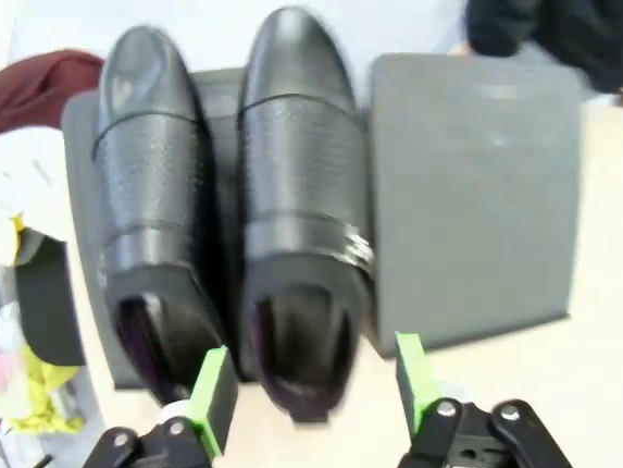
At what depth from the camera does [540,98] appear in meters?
0.29

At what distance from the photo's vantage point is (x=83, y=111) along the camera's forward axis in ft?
0.85

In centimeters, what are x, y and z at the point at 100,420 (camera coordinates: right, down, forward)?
(-80.0, 69.8, 122.8)

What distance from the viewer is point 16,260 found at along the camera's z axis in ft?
2.66

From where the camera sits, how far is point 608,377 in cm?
41.5

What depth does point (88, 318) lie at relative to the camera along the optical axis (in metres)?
0.36

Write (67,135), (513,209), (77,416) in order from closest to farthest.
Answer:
(67,135)
(513,209)
(77,416)

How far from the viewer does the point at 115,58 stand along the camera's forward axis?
0.726 feet

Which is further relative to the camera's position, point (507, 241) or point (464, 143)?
point (507, 241)

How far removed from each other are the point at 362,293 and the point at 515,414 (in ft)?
0.46

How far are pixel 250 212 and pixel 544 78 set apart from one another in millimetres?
275

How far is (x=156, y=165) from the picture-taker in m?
0.22

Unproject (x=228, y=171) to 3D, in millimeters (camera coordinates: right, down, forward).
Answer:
(-58, -44, 273)

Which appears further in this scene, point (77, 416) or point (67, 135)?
point (77, 416)

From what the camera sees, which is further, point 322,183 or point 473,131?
point 473,131

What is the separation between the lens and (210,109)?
262mm

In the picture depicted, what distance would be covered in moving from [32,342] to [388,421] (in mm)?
958

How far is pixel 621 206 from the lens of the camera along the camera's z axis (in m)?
0.42

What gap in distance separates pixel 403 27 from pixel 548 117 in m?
1.11

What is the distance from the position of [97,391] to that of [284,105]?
0.36m

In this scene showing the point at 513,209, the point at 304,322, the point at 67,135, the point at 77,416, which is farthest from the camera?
the point at 77,416

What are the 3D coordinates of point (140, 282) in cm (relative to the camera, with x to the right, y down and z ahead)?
(-9.1, 2.5, 19.6)

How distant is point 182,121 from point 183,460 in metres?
0.20
